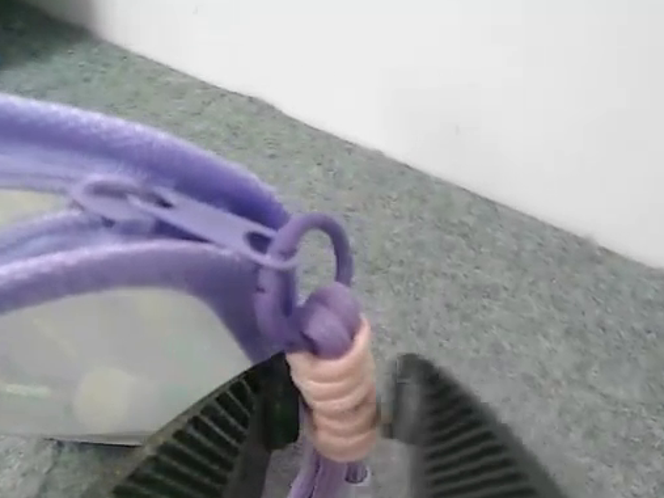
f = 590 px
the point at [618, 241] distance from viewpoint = 36.0 cm.
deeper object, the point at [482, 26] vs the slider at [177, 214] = The point at [482, 26].
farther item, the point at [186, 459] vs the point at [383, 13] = The point at [383, 13].
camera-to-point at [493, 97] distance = 40.6 cm.
